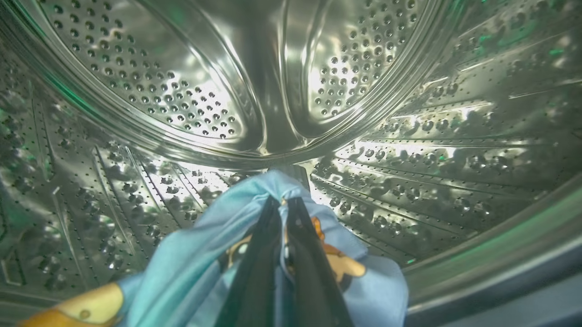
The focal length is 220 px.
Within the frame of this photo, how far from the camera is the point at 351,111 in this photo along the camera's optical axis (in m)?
0.309

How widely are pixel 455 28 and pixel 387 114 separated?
4.49 inches

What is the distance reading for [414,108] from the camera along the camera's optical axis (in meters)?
0.271

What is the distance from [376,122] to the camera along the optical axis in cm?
30.2

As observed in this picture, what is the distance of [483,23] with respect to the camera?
0.689 ft

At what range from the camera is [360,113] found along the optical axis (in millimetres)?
309

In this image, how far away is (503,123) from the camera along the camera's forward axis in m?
0.198

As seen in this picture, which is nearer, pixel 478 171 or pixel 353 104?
pixel 478 171

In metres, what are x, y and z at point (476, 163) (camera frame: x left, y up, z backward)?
(-0.178, -0.005, -0.209)

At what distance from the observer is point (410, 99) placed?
0.277 metres

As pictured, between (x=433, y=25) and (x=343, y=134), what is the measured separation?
16.1cm

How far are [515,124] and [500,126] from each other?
11 mm

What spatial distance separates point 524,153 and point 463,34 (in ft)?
0.442

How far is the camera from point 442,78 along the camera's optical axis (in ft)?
0.823

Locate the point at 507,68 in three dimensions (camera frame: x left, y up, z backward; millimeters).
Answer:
(-203, 83, -199)

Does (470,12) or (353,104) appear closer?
(470,12)

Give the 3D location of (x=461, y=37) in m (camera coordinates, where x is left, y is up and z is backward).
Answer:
(-0.183, 0.128, -0.230)

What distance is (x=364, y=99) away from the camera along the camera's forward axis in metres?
0.299

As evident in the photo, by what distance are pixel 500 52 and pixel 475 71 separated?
2.5cm
